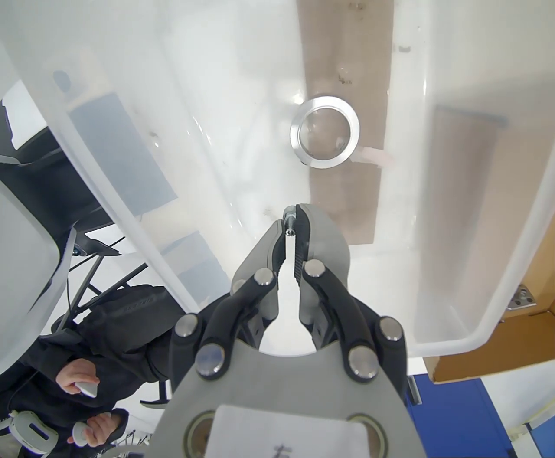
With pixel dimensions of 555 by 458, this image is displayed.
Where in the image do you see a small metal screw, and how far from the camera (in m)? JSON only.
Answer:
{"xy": [288, 214], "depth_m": 0.126}

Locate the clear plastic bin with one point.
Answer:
[498,278]

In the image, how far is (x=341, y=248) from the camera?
0.344 feet

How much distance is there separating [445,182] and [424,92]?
0.224 feet

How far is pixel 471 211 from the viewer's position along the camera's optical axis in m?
0.131

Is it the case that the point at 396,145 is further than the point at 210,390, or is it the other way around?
the point at 396,145

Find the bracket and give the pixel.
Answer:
(522, 299)

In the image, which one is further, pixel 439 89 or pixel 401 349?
pixel 439 89

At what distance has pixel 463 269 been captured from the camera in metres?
0.147

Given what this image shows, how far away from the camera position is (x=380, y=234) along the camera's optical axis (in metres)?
0.212

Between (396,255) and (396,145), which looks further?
(396,255)

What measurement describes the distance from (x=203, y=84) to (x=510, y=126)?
0.597 feet

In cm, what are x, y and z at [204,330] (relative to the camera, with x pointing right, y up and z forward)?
(-2.9, -3.9, 7.1)

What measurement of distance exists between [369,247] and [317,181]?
95mm

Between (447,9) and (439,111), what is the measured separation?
6.2 cm

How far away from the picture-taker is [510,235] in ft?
0.336

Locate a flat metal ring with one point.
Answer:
(325, 131)

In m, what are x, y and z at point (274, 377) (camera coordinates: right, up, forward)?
(-0.004, -0.044, 0.055)

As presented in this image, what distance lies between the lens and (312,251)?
0.104 meters

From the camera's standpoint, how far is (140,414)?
3344mm

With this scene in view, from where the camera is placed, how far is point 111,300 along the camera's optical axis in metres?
0.743
